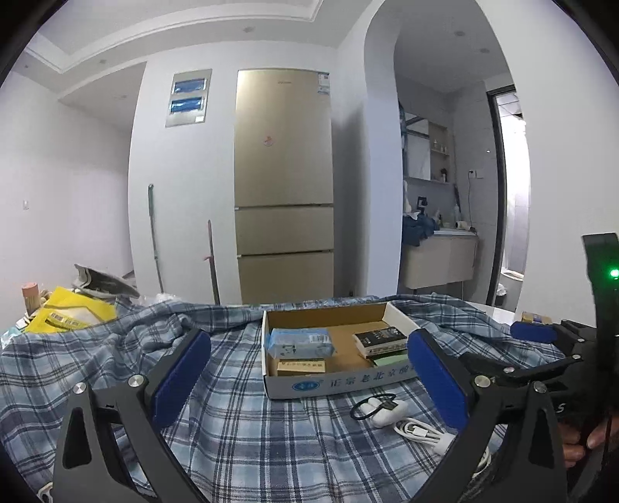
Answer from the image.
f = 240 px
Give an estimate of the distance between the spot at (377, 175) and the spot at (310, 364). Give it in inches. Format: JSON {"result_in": 52.3}
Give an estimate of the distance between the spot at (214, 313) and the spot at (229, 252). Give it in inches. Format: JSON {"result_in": 52.6}
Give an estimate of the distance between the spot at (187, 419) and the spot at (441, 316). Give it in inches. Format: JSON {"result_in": 18.7}
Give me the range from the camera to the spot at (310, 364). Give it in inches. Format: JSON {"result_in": 10.4}
